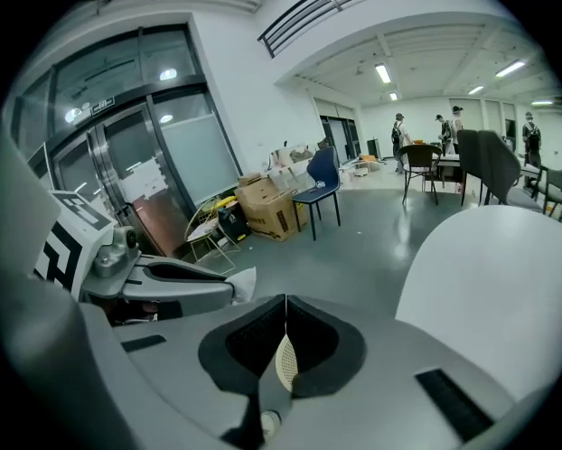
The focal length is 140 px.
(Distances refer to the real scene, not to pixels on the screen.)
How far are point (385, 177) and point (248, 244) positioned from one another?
3.637 meters

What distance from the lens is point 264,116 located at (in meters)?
1.971

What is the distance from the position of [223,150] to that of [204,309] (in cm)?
244.6

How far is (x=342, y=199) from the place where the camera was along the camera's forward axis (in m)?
2.106

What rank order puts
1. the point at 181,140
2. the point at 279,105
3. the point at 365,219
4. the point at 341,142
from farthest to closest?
1. the point at 341,142
2. the point at 279,105
3. the point at 181,140
4. the point at 365,219

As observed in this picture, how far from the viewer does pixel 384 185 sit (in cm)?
223.3

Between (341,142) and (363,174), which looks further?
(341,142)

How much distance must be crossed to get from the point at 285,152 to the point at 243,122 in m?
0.878

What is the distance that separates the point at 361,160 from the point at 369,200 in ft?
10.755

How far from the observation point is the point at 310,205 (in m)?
1.236

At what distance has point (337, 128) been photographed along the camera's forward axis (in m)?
4.154

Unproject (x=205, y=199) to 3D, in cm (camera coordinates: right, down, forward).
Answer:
(-115.8, -39.5, 193.5)

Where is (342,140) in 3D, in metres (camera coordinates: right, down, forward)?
(2.349, -3.264, 4.468)

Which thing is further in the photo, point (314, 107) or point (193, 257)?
point (314, 107)

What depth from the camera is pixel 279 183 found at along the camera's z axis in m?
1.825

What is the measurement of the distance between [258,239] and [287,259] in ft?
2.289

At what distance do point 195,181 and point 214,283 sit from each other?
2.178 m

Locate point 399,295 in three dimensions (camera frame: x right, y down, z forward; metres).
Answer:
(0.694, 0.412, 0.585)

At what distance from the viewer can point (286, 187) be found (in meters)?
1.750

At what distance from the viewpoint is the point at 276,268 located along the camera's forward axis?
1.211 metres

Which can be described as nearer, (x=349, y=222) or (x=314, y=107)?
(x=349, y=222)

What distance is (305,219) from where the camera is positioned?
1.785 metres

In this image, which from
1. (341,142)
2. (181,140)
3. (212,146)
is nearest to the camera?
(181,140)
